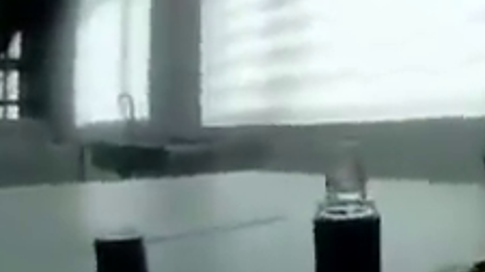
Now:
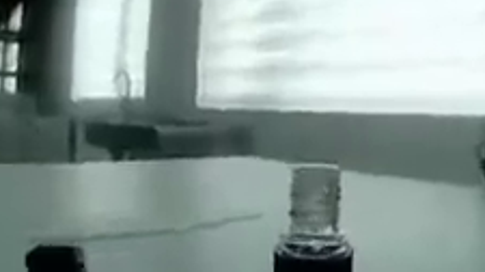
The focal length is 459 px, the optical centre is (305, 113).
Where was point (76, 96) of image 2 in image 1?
[80, 120]
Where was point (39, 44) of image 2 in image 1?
[40, 71]
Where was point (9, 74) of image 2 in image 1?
[11, 102]
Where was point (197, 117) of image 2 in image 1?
[202, 135]
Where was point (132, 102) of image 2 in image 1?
[137, 124]
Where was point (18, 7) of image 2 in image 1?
[16, 35]
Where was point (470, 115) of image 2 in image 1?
[472, 116]
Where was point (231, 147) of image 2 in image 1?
[237, 163]
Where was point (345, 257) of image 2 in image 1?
[375, 219]
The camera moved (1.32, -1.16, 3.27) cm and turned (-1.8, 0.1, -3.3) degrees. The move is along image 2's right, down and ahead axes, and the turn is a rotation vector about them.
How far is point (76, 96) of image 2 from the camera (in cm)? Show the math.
Same point in image 1: (80, 120)
Lens distortion: too large to triangulate
Depth by eye ≈ 387.4 cm
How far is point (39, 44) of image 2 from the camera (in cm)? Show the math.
Same point in image 1: (40, 71)
Lens distortion: too large to triangulate
Depth by eye ≈ 447.6 cm
